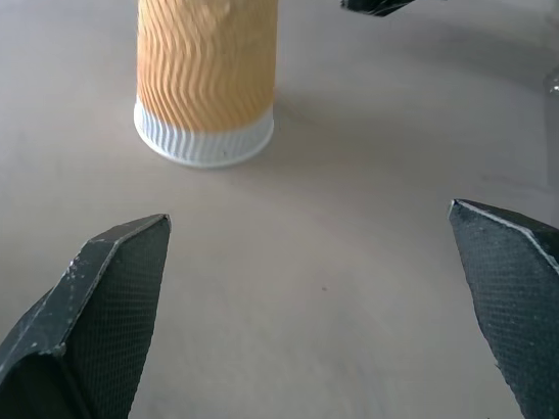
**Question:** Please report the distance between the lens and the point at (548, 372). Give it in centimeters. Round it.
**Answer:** 7

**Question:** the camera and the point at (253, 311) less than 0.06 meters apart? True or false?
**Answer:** False

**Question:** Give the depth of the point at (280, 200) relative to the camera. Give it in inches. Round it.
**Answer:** 7

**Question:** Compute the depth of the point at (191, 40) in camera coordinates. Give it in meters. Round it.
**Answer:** 0.16

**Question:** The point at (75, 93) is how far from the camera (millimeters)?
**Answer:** 209

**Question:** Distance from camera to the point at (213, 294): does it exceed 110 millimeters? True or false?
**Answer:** True

